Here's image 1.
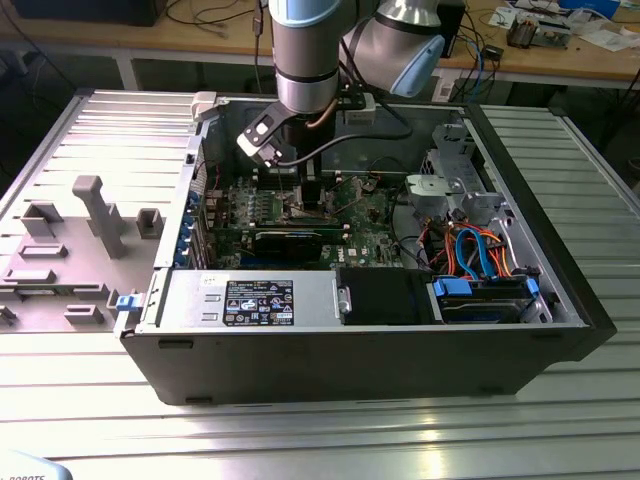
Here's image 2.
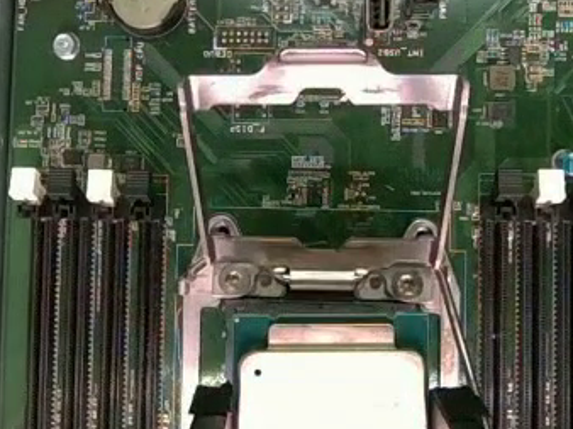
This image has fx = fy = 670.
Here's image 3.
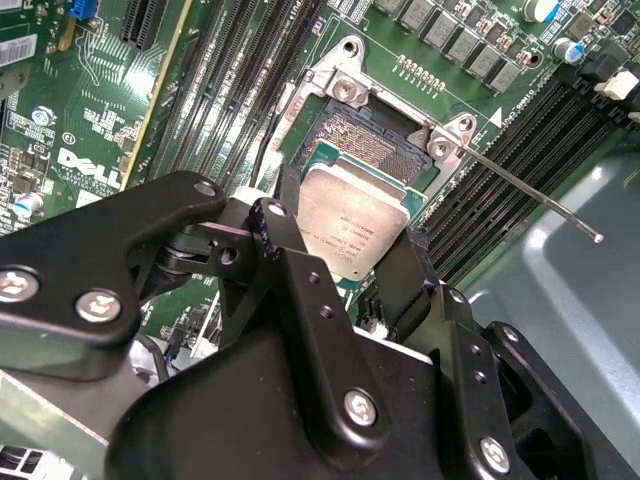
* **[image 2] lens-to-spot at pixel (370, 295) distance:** 17 cm
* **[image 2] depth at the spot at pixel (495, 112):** 18 cm
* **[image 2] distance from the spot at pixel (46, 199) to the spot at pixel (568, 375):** 15 cm
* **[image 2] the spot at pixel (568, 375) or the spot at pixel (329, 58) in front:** the spot at pixel (329, 58)
